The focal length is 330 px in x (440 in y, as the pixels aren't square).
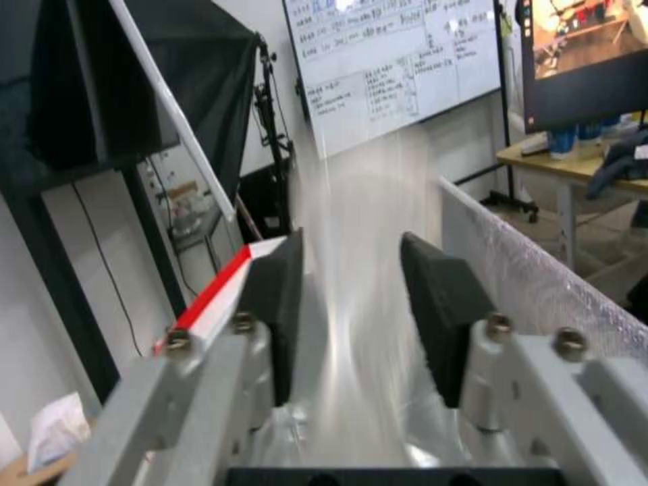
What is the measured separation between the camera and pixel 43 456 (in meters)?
0.569

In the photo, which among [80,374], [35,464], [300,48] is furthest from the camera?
[300,48]

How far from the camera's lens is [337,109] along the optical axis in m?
2.304

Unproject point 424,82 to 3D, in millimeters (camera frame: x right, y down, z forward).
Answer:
(730, -881, 2371)

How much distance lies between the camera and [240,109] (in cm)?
113.4

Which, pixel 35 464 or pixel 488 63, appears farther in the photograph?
pixel 488 63

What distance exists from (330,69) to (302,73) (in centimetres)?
19.2

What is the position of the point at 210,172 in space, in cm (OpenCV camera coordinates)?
(-36.4, -17.3, 105.1)

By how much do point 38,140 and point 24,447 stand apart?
0.443 metres

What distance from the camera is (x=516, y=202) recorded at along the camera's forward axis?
271.5cm

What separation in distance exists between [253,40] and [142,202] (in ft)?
1.901

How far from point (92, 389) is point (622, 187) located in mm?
1399

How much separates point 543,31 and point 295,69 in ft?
5.615

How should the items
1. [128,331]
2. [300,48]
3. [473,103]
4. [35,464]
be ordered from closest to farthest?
[35,464], [128,331], [300,48], [473,103]

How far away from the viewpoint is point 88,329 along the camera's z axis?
72.6 cm

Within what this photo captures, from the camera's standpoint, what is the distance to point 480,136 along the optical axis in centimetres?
276.9

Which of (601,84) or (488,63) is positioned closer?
(601,84)

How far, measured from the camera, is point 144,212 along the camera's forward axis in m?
1.133

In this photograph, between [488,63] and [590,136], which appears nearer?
[590,136]

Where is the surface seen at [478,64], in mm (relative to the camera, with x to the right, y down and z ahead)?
(1150, -1005, 2421)

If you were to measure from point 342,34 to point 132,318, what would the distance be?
6.168 feet

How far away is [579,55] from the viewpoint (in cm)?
95.3

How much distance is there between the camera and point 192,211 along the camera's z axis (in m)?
1.790
